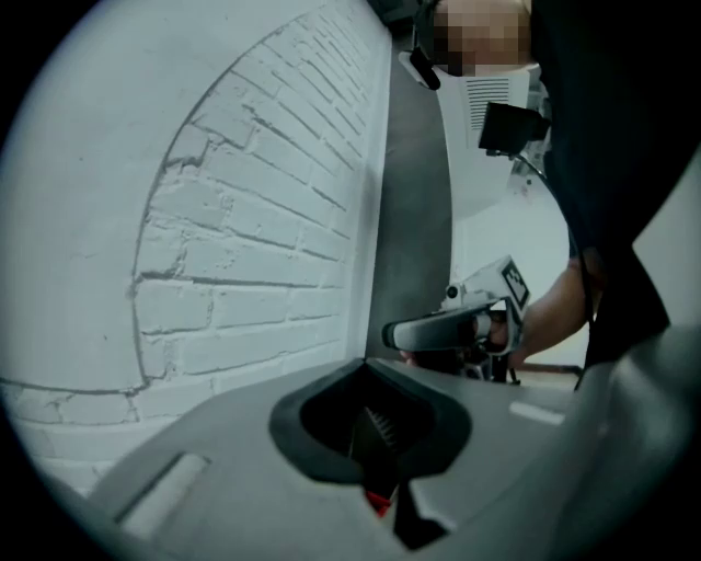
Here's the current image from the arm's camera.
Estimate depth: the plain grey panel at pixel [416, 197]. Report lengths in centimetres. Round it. 42 cm
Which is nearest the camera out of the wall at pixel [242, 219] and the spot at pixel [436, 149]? the wall at pixel [242, 219]
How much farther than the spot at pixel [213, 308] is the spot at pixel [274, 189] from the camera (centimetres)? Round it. 6 cm
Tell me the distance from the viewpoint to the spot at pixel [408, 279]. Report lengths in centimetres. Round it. 42 cm
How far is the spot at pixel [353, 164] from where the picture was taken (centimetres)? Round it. 39 cm
